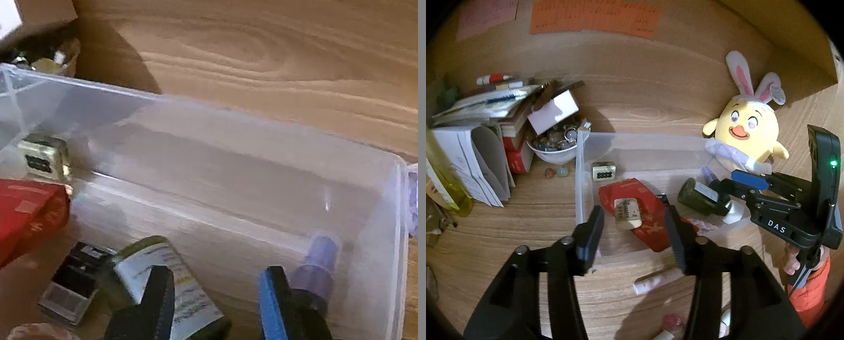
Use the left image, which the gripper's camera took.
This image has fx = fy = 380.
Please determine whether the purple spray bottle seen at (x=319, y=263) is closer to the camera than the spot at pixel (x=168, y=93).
Yes

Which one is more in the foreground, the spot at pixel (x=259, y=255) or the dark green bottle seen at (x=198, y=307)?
The dark green bottle seen at (x=198, y=307)

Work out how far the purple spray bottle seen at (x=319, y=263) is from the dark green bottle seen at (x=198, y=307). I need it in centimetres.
7.8 cm

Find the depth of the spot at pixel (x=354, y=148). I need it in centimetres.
17.3 cm

